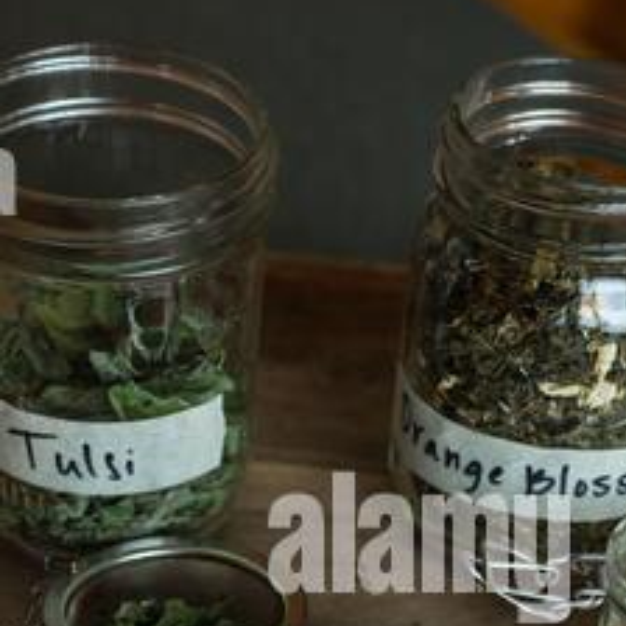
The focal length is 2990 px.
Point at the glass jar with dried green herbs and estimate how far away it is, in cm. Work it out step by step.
Position in the image: (560, 289)
Edges: (526, 490), (593, 65)
Apparent size = √((593 - 526)² + (490 - 65)²) = 430 px
Actual size ≈ 10.9 cm
Distance from the camera = focal length × actual size / apparent size = 2990 × 10.9 / 430 = 75.8 cm
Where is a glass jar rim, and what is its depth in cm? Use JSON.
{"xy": [577, 110], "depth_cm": 80.5}
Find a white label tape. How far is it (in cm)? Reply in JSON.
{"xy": [532, 462], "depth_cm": 76.2}
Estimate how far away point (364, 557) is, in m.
0.805
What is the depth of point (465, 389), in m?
0.764
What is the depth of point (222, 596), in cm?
78.0
